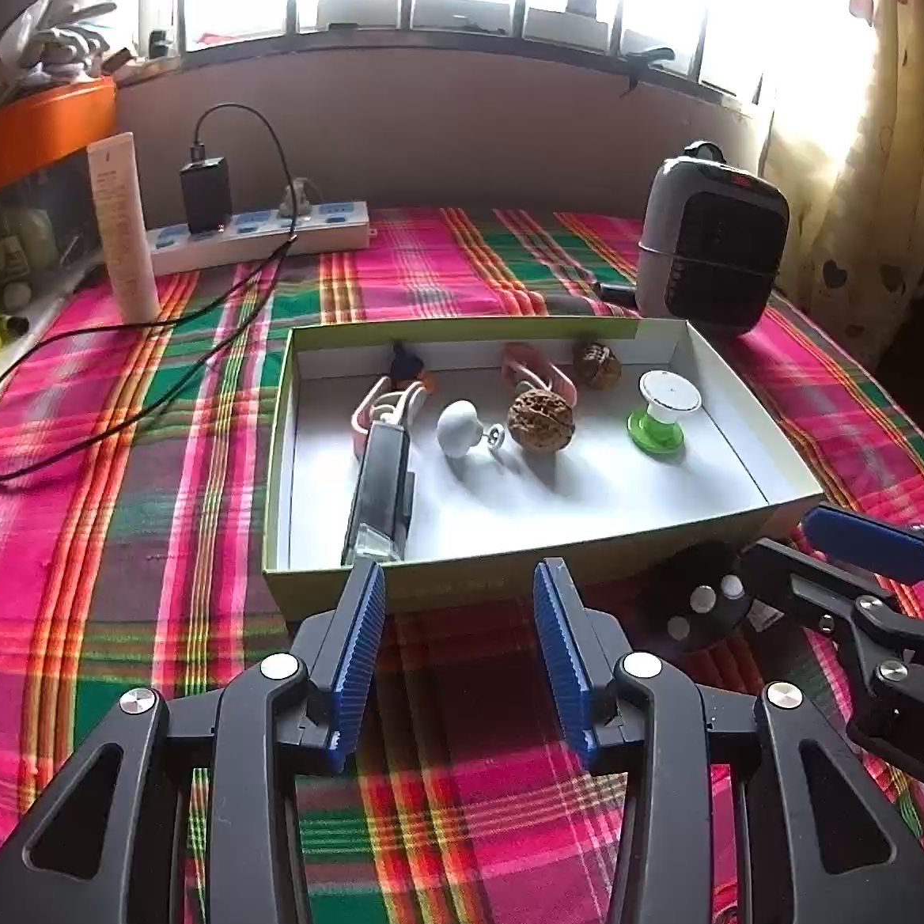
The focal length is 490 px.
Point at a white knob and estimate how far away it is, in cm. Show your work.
Pixel: (459, 426)
Opposite edges: (439, 446), (476, 412)
Size in pixels = √((476 - 439)² + (446 - 412)²) = 50 px
Actual size ≈ 2.3 cm
Distance = focal length · actual size / size in pixels = 490 · 2.3 / 50 = 22.5 cm
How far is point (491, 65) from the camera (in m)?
0.46
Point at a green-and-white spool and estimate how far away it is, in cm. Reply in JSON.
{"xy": [660, 414], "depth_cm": 23.3}
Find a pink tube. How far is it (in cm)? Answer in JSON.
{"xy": [123, 228], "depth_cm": 25.2}
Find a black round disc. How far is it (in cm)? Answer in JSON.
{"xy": [696, 600], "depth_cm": 15.7}
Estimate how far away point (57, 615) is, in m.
0.15
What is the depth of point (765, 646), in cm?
16.6
